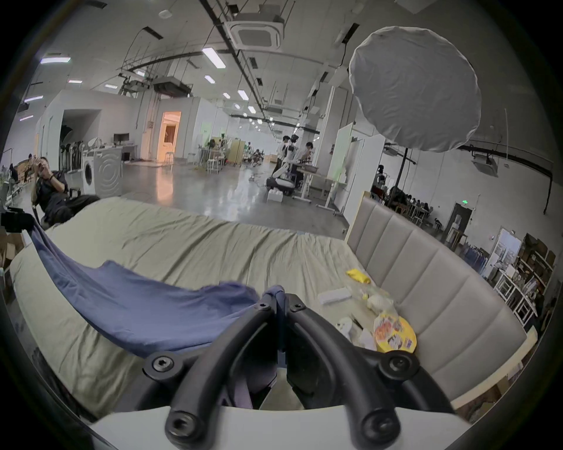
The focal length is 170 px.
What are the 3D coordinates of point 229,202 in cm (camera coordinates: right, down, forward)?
(-96.9, -41.3, 295.7)

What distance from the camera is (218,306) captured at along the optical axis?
456 millimetres

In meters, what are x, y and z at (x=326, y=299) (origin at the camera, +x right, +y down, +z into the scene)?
(0.169, 0.279, 0.572)

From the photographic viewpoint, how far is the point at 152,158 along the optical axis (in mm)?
5430

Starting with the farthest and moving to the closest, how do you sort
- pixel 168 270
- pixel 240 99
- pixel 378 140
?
1. pixel 240 99
2. pixel 378 140
3. pixel 168 270

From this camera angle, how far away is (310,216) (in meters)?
3.138

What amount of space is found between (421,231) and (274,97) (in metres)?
8.097

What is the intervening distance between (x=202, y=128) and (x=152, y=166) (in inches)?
104.97

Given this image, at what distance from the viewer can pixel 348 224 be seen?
321.0 centimetres

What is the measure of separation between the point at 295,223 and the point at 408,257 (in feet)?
7.035

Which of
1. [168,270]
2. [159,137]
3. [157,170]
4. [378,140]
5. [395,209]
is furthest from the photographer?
[159,137]

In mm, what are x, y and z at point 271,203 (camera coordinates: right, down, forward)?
(-199, -444, 3369)

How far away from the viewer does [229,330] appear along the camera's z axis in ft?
0.215

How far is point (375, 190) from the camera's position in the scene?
320.4 cm

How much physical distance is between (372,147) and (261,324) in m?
3.173

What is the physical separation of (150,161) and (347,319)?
801.0 cm

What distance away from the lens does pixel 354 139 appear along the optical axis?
3549 millimetres

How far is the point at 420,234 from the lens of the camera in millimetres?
510

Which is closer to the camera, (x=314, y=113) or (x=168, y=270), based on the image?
(x=168, y=270)

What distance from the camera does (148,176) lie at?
11.713 ft

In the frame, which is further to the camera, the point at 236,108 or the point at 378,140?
the point at 236,108

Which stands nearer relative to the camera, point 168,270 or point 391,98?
point 168,270

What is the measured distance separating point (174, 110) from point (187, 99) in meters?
0.737
